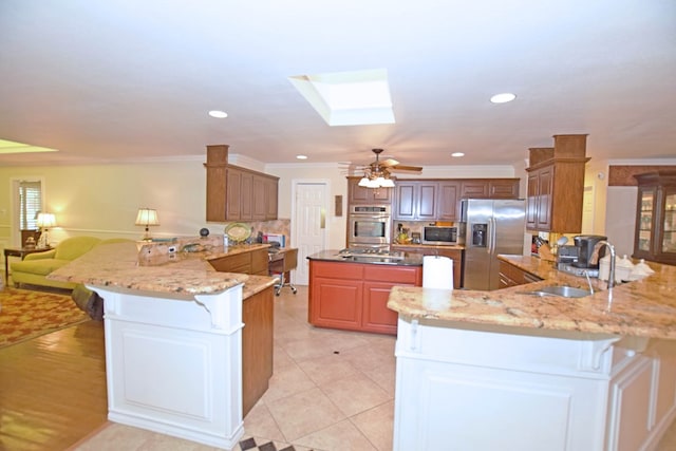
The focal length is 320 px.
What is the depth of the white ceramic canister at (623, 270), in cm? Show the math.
Opposite edges: (625, 255), (623, 282)
Real span ~ 21.1 cm
Apparent span = sqrt((625 - 623)**2 + (282 - 255)**2) = 27 px
Depth = focal length * real span / apparent span = 320 * 21.1 / 27 = 250.1 cm
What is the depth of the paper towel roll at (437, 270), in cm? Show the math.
Opposite edges: (437, 255), (437, 289)
Real span ~ 17.4 cm
Apparent span = 289 - 255 = 34 px
Depth = focal length * real span / apparent span = 320 * 17.4 / 34 = 163.8 cm
